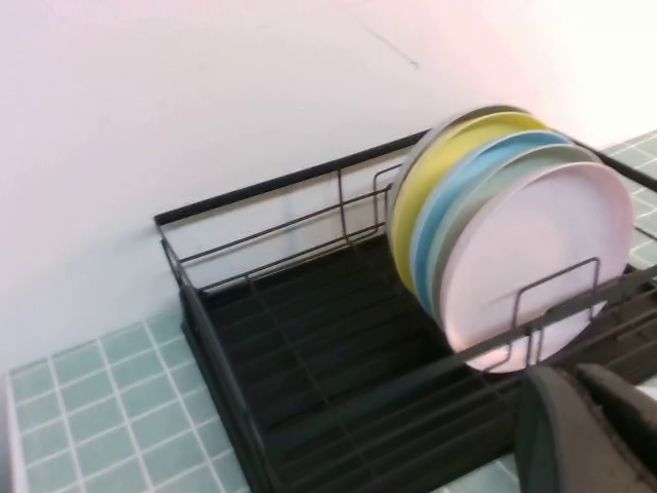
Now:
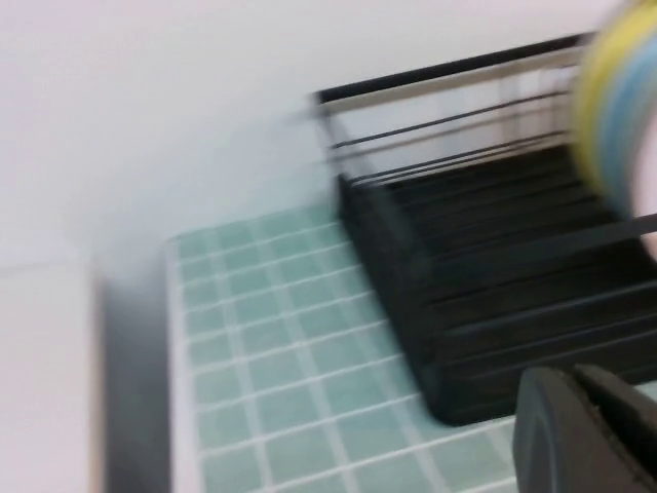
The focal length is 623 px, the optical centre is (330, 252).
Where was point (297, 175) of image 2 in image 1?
[140, 293]
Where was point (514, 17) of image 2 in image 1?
[335, 133]
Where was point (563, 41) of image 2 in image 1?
[380, 149]
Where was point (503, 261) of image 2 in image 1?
[342, 399]
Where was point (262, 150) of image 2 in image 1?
[100, 276]
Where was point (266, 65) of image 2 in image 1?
[96, 199]
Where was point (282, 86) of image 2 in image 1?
[116, 216]
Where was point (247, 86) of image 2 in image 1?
[78, 221]
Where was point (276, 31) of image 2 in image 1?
[103, 167]
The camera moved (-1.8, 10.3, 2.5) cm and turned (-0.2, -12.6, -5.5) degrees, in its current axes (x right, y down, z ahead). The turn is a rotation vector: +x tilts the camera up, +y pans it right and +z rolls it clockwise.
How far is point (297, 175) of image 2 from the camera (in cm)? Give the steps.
In image 1: (140, 293)
Lens distortion: small
Without the rotation = (140, 293) rotated by (0.2, 12.6, 5.5) degrees = (280, 278)
Parallax in y = 278 - 175 = 103 px
Pixels from centre = 278 - 252 = 26 px
Depth = (focal length * move down - pixels from centre * move ahead) / parallax = (623 * 10.3 - 26 * 2.5) / 103 = (6416.9 - 65) / 103 = 6351.9 / 103 = 61.7 cm
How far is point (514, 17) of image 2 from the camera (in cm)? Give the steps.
In image 1: (335, 133)
Lens distortion: small
Without the rotation = (335, 133) rotated by (0.2, 12.6, 5.5) degrees = (486, 135)
Parallax in y = 135 - 17 = 118 px
Pixels from centre = 135 - 252 = -117 px
Depth = (focal length * move down - pixels from centre * move ahead) / parallax = (623 * 10.3 - (-117) * 2.5) / 118 = (6416.9 - (-292.5)) / 118 = 6709.4 / 118 = 56.9 cm
